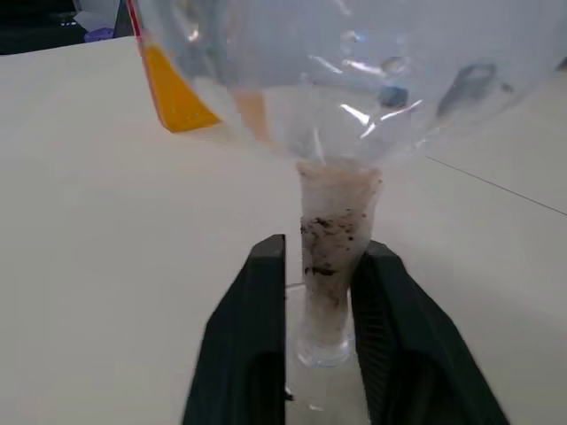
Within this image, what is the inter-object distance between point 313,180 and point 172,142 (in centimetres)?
22.2

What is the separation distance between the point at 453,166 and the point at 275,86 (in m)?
0.193

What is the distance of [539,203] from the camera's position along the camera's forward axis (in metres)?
0.200

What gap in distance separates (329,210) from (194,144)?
0.212 metres

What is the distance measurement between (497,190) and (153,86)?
0.241m

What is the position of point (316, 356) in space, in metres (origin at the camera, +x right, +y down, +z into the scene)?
(0.011, 0.042, 0.102)

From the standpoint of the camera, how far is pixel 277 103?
7.6 cm

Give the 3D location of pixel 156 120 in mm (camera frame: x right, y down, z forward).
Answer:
(-107, -79, 300)

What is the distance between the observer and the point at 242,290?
0.072 metres

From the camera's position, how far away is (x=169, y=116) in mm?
264

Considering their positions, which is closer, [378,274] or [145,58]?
[378,274]

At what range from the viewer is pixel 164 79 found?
0.248m

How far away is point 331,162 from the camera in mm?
71

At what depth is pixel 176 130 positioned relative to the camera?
0.275 metres

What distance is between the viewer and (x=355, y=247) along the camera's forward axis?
7.9 cm

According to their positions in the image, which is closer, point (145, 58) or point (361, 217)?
point (361, 217)
